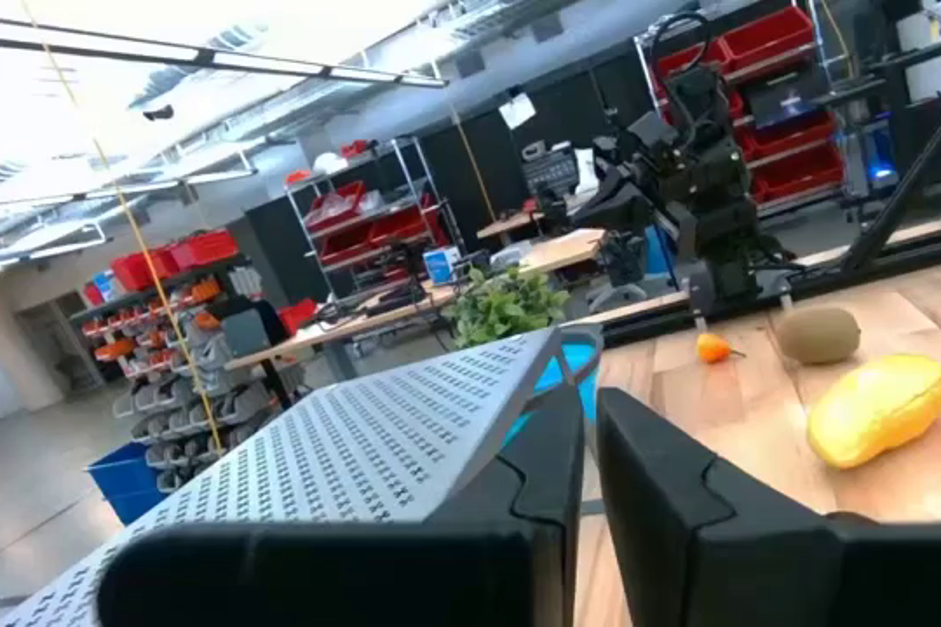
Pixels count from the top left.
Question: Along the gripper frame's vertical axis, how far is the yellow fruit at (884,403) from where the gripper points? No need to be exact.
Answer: down by 127 mm

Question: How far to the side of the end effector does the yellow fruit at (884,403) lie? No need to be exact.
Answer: right by 224 mm

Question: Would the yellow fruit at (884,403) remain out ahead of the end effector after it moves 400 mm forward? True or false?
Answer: false

